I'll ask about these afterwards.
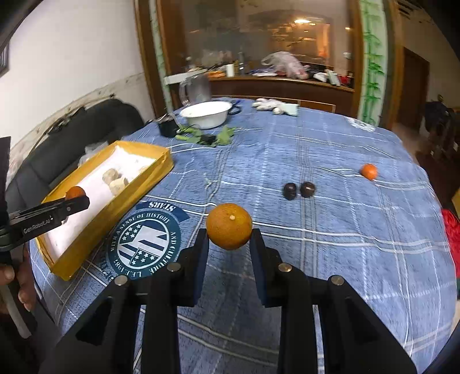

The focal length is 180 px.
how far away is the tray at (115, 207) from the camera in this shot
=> 9.5 inches
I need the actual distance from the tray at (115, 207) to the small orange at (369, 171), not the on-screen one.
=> 18.0 inches
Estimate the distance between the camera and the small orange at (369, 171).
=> 10.3 inches
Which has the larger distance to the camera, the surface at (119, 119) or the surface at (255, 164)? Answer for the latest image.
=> the surface at (119, 119)
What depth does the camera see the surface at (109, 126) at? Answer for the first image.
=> 38.6 inches
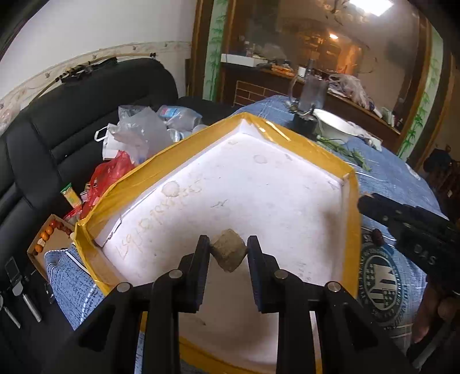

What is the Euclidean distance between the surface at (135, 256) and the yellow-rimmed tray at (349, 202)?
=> 11.2 inches
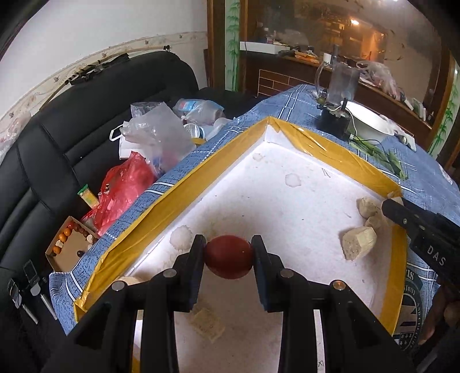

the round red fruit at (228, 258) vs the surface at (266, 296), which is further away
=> the round red fruit at (228, 258)
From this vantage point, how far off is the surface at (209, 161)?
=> 6.7 inches
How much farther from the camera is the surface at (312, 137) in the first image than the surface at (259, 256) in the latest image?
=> 12.4 inches
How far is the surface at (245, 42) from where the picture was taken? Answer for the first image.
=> 33.3 inches
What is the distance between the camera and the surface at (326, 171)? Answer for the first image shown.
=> 11.7 inches
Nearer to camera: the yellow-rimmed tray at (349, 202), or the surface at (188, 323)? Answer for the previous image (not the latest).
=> the surface at (188, 323)
